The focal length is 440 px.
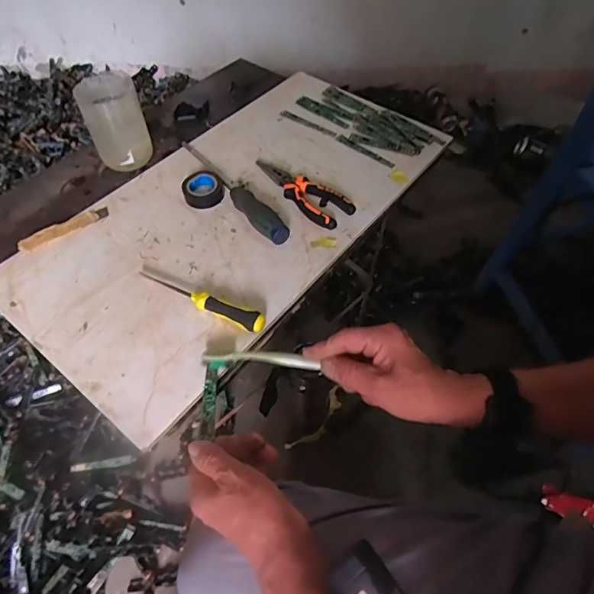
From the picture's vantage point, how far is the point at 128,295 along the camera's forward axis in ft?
1.574

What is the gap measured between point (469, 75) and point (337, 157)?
2.266 feet

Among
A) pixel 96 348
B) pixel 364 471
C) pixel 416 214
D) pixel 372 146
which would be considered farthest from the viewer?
pixel 416 214

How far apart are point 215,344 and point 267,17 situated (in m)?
1.041

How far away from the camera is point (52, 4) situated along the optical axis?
3.792 ft

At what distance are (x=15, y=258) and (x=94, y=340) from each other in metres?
0.155

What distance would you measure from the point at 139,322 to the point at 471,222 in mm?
892

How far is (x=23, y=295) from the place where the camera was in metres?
0.475

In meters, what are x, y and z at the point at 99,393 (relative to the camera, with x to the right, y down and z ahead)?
(-0.187, 0.091, 0.415)

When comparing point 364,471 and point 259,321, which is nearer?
point 259,321

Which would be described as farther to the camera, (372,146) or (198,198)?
(372,146)

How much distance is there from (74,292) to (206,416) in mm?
215

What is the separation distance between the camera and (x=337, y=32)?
114.2cm

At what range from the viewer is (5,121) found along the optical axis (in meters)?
1.250

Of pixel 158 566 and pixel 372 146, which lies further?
pixel 158 566

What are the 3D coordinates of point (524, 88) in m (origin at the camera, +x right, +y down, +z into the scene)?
(0.551, -0.505, 1.060)

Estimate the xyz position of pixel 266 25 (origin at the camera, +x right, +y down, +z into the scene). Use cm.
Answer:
(-8.0, -71.8, 115.9)

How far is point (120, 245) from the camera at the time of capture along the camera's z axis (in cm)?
52.0

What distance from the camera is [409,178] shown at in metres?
0.588

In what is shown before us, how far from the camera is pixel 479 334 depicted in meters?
0.915

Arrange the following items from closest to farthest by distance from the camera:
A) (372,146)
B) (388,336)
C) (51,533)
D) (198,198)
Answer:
1. (388,336)
2. (198,198)
3. (372,146)
4. (51,533)

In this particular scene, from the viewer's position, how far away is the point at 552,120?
1161mm

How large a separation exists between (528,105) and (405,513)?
3.658ft
